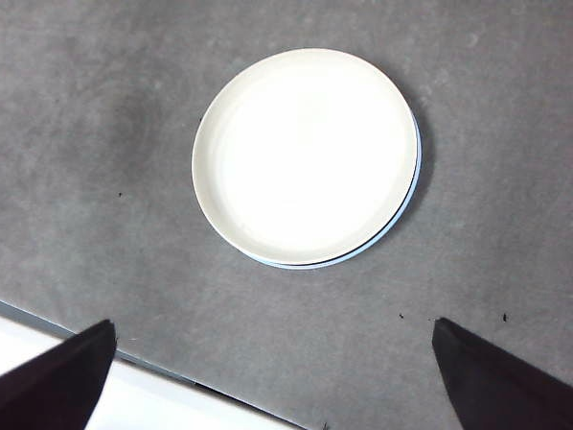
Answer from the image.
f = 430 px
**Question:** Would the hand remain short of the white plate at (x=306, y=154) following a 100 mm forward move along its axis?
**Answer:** yes

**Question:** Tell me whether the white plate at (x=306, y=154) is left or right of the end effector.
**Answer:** right

